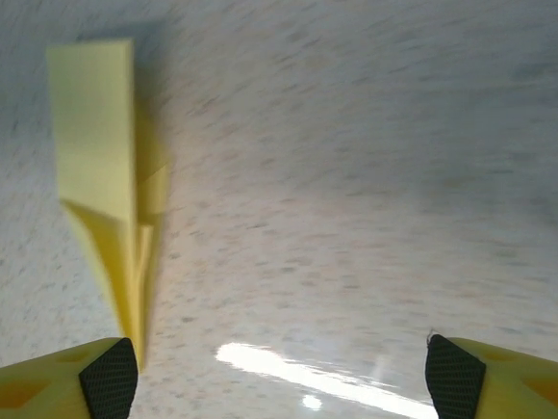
Distance of the paper plane near (x=102, y=175) from camera < 10 centimetres? Write 1 for yes and 0 for no. 0
If you measured straight from the spot at (x=433, y=69) to the paper plane near (x=102, y=175) with a ruler, what would you get? [centimeters] Roughly is fine. 19
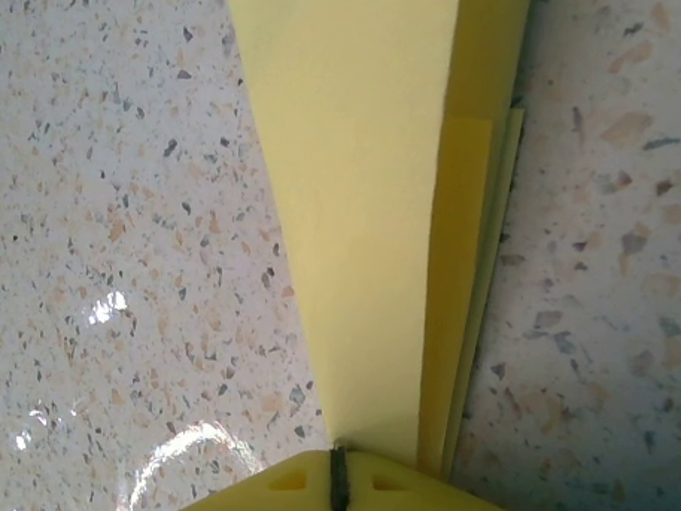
Distance of the paper plane near (x=362, y=175) from camera < 13 centimetres? Write 1 for yes and 0 for no. 1
If you measured straight from the spot at (x=586, y=325) to the paper plane near (x=362, y=175) with a ruler, what would you get? [centimeters] Roughly is fine. 4
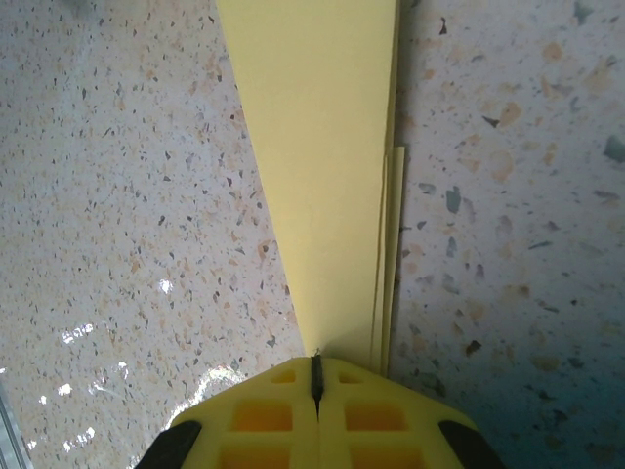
Distance of the spot at (x=502, y=277) from camera < 10 centimetres? Write 1 for yes and 0 for no. 1
If you measured straight from the spot at (x=316, y=367) to the paper plane near (x=322, y=167) with a ruler, what would you get? [centimeters] Roughly is fine. 4
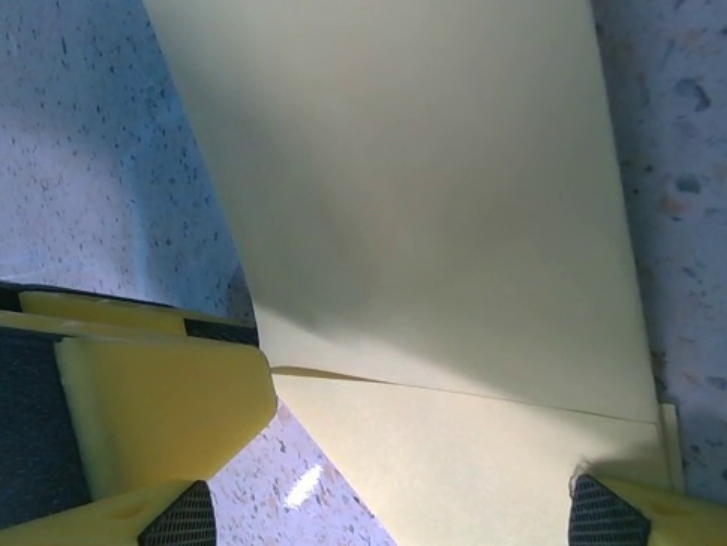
Distance of the spot at (x=312, y=105) from camera < 5 centimetres? Write 1 for yes and 0 for no. 0
If you measured straight from the paper near (x=412, y=180) to the spot at (x=312, y=105) with a ruler, what would you get? [centimeters] Roughly is fine. 3
